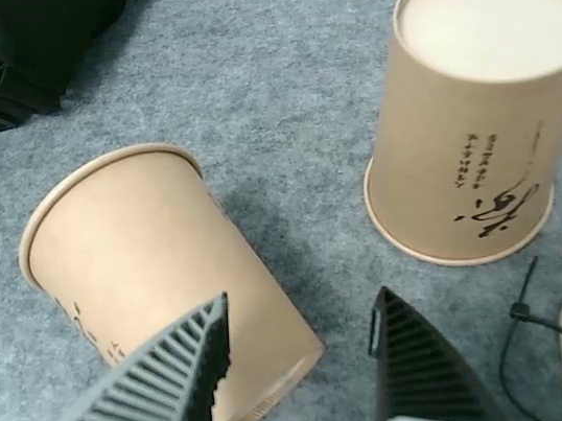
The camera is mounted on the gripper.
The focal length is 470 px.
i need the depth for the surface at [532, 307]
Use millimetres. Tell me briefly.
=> From the viewpoint of this photo, the surface at [532, 307] is 185 millimetres away.
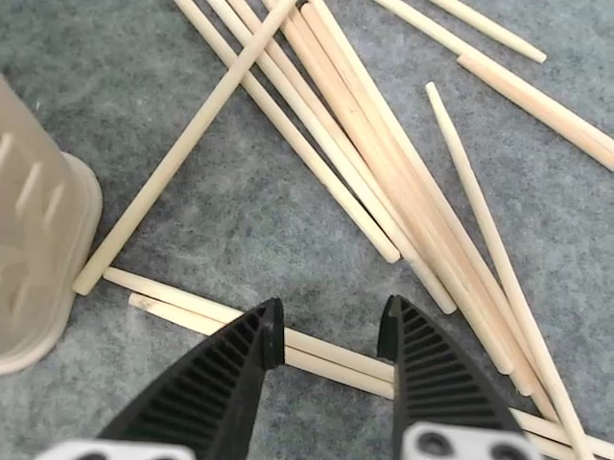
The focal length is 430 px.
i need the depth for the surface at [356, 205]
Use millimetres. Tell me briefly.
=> From the viewpoint of this photo, the surface at [356, 205] is 164 millimetres away.
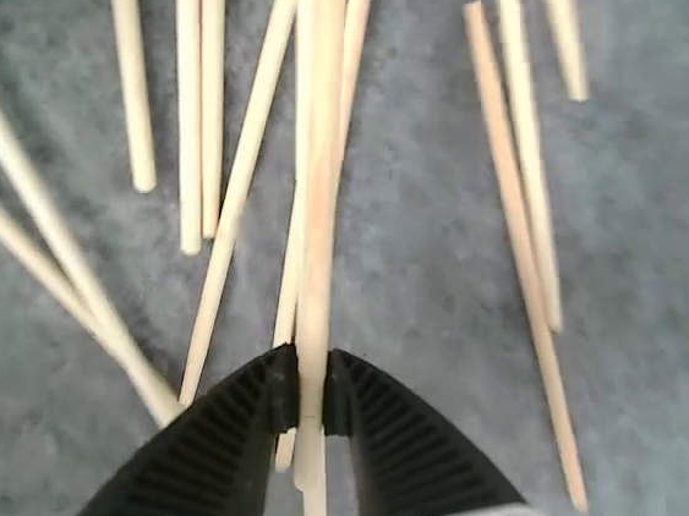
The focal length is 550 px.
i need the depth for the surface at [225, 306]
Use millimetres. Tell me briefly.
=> From the viewpoint of this photo, the surface at [225, 306] is 178 millimetres away.
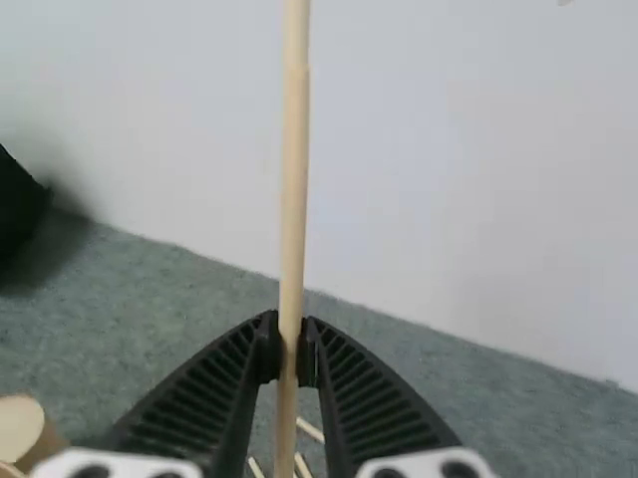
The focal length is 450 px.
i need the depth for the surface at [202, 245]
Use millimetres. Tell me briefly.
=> From the viewpoint of this photo, the surface at [202, 245] is 567 millimetres away.
